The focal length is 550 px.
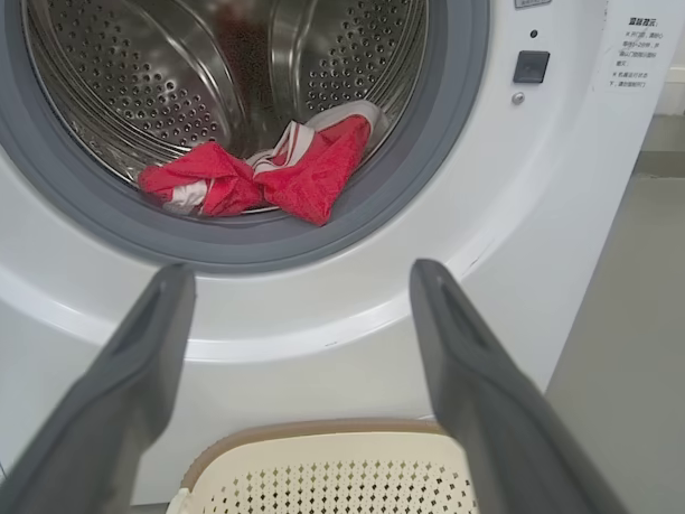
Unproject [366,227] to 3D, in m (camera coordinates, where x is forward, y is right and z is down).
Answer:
(0.434, 0.018, -0.022)

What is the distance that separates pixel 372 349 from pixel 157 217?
0.215 metres

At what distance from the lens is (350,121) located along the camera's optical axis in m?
0.476

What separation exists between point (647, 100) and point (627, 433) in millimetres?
504

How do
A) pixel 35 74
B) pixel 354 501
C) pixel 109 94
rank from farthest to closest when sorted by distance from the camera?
pixel 109 94
pixel 354 501
pixel 35 74

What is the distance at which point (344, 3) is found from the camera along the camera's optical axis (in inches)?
26.74

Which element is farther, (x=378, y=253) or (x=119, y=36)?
(x=119, y=36)

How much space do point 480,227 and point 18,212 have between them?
0.353 metres

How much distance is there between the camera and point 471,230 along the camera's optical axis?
17.84 inches

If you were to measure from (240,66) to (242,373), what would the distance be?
413 mm

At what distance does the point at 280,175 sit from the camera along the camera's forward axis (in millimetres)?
476

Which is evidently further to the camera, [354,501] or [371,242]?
[354,501]

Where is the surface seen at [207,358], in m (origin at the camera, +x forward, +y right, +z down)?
(0.461, -0.114, 0.087)

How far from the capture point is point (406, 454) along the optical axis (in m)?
0.545

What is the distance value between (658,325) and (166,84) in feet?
2.821

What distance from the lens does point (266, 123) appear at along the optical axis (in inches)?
28.94

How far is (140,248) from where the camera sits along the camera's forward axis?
1.343 ft

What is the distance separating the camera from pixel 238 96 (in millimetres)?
711

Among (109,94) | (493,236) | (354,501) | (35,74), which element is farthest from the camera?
(109,94)

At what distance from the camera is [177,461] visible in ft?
1.725

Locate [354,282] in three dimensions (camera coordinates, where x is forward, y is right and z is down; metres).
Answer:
(0.466, 0.009, 0.023)

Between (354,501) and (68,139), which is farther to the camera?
(354,501)

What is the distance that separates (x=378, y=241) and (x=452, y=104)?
12.2cm
